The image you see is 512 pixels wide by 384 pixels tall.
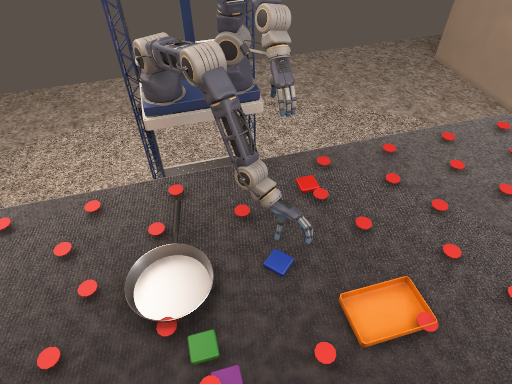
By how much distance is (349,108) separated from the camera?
9.741ft

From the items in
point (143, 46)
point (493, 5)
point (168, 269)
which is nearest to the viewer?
point (168, 269)

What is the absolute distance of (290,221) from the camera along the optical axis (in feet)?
3.845

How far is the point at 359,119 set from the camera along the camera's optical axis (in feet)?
9.361

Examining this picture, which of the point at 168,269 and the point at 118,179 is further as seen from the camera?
the point at 118,179

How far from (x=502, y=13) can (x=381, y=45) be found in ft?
3.941

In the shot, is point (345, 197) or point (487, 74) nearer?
point (345, 197)

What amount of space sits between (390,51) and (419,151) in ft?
9.071

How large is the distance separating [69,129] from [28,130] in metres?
0.320

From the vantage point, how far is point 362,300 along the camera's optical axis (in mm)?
968

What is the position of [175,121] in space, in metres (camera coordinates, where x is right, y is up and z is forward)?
(-0.295, 0.258, 1.303)

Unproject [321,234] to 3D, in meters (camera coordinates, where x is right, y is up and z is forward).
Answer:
(0.208, -0.135, 1.133)

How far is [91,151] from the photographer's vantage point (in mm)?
2599

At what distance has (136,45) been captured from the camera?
1162 millimetres

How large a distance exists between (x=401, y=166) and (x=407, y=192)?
141 millimetres

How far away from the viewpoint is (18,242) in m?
1.123

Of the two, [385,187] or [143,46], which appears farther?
[385,187]

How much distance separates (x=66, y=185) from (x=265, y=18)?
6.456ft

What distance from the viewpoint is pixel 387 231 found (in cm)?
113.8

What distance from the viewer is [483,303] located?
961 millimetres

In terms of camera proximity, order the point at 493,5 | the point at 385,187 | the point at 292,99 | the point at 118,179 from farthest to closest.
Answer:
the point at 493,5
the point at 118,179
the point at 385,187
the point at 292,99

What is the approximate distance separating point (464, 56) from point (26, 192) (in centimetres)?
372.7

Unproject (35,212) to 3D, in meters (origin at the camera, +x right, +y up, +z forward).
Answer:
(-0.751, -0.070, 1.212)
